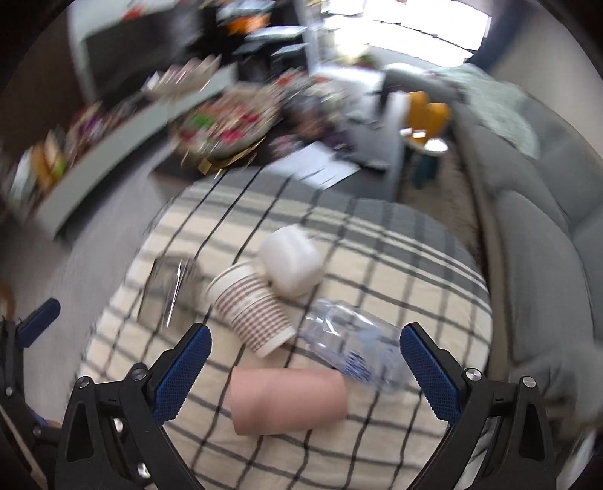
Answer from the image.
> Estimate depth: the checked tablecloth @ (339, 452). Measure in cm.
around 19.6 cm
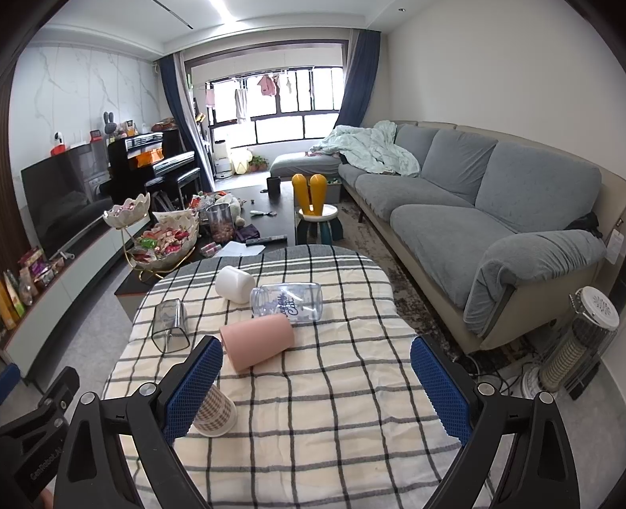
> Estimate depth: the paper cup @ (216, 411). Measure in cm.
around 24.0 cm
